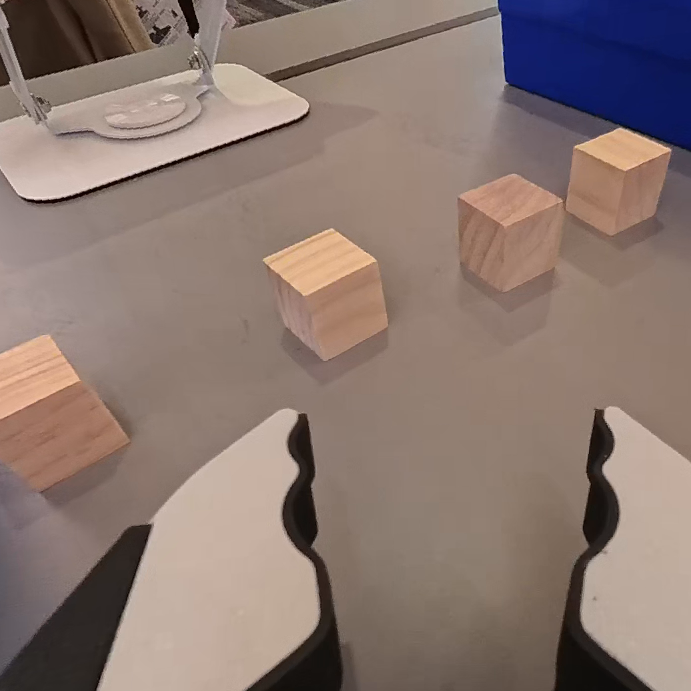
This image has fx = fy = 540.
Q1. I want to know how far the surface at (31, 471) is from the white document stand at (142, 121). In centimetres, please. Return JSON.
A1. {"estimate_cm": 34.0}

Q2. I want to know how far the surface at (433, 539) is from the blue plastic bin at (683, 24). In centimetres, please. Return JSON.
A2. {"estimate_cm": 35.7}

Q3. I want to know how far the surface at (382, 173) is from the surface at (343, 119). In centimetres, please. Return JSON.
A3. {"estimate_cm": 10.3}

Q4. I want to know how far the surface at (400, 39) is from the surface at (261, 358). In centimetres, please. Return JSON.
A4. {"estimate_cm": 47.8}

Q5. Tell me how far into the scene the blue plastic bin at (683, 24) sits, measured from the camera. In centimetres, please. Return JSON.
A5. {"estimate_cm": 34.1}

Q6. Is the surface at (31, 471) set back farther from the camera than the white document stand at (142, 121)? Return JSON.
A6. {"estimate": false}

